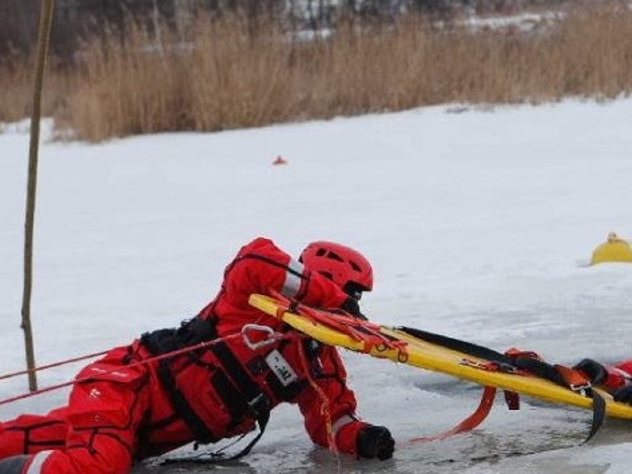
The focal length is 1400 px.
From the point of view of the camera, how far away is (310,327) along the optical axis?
4518 millimetres

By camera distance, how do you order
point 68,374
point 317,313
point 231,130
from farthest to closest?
point 231,130
point 68,374
point 317,313

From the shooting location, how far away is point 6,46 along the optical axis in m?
36.2

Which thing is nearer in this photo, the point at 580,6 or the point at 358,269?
the point at 358,269

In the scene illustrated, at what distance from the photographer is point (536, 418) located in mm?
5463

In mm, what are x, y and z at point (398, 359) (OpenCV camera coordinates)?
(274, 407, 4622)

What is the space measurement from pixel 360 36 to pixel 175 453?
12.6 meters

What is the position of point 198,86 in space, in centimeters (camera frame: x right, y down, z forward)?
(-137, -177, 1648)

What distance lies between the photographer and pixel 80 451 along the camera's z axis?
469 cm

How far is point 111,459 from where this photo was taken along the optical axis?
4.68 m

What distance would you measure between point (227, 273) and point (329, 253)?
1.29 feet

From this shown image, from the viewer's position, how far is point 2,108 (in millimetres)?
21661

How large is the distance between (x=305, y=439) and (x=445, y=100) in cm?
1259

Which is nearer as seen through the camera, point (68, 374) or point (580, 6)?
point (68, 374)

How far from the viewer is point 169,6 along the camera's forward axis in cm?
3555

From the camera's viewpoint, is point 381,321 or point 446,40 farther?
point 446,40

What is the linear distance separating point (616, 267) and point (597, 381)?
9.06 feet

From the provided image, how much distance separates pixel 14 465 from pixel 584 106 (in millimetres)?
12843

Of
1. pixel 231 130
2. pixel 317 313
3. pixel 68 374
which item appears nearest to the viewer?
pixel 317 313

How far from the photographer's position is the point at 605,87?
55.7 ft

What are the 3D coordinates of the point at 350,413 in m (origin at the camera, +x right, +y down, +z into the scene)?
(0.13, 0.65, 5.12)

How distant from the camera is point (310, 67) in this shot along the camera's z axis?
695 inches

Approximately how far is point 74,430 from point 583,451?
1728mm
